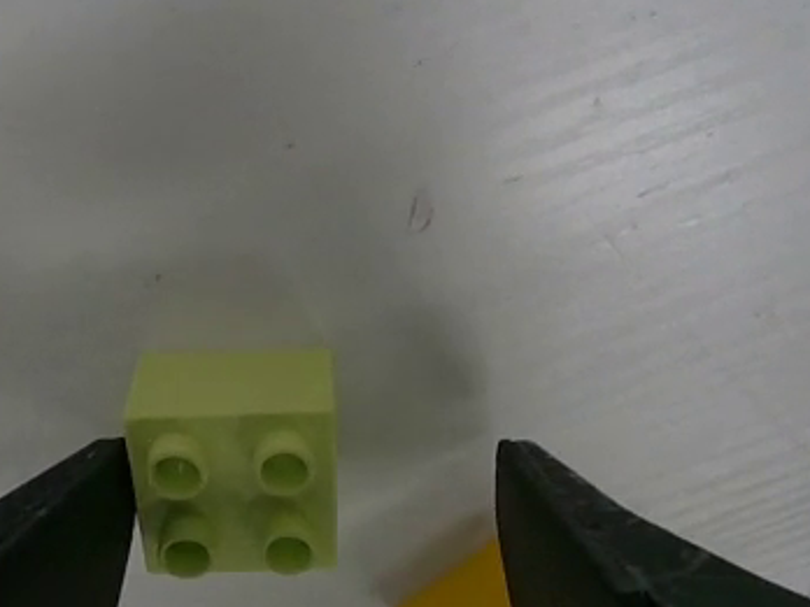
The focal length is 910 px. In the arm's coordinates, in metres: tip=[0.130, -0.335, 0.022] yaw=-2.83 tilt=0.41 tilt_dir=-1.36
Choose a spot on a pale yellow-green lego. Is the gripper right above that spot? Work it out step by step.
Pale yellow-green lego: at (231, 431)
Going straight down, the gripper lands at: (308, 460)
Error right in the image ≈ -0.012 m
Error up in the image ≈ 0.013 m
Image right, in the arm's axes = (cos(yaw), sin(yaw)) = (cos(-2.83), sin(-2.83)) = (-0.952, -0.307)
Image up, in the arm's axes = (-sin(yaw), cos(yaw)) = (0.307, -0.952)
Move = error right × image right + error up × image up = -0.012 × (-0.952, -0.307) + 0.013 × (0.307, -0.952) = (0.015, -0.009) m
Goal = tip + move = (0.130, -0.335) + (0.015, -0.009) = (0.145, -0.344) m
Length of the move = √(0.015² + (-0.009)²) = 0.017 m
Lined up (within 0.02 m)? 0.017 < 0.02, so yes
